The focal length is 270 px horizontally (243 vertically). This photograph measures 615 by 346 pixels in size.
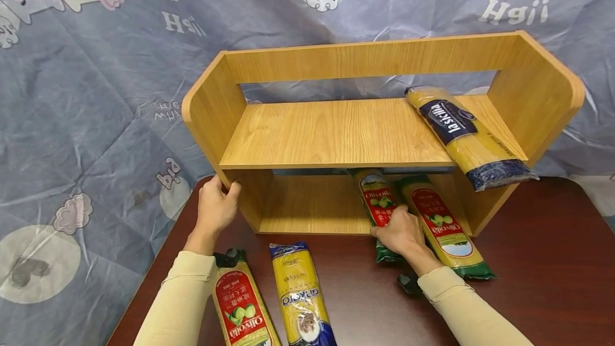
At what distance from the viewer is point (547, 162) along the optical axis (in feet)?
2.110

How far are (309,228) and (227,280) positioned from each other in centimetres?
21.4

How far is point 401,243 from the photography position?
463 millimetres

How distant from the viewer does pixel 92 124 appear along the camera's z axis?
57.6cm

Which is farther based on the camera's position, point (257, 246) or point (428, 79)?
point (257, 246)

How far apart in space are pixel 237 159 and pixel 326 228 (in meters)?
0.287

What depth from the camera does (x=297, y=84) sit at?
0.588 metres

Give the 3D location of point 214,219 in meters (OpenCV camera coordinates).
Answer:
(-0.155, 0.086, 0.462)

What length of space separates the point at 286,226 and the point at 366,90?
0.381 metres

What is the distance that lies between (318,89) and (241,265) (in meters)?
0.449

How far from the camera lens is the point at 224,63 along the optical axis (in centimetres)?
50.7

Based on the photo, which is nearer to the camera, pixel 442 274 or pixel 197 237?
pixel 442 274

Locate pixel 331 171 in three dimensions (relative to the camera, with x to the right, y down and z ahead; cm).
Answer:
(7.9, -0.4, 89.1)

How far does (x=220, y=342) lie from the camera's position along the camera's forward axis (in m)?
0.483

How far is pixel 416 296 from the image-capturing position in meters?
0.503

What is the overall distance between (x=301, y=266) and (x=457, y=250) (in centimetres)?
31.5

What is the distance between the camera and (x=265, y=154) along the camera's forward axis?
47.4cm

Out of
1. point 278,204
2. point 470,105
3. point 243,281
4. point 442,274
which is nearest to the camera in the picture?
point 442,274

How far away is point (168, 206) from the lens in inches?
30.36

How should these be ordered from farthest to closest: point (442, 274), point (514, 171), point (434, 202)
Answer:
1. point (434, 202)
2. point (442, 274)
3. point (514, 171)

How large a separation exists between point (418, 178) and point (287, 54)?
443 millimetres

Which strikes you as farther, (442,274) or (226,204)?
(226,204)

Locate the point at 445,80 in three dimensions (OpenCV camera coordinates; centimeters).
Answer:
(27.8, -20.8, 55.5)
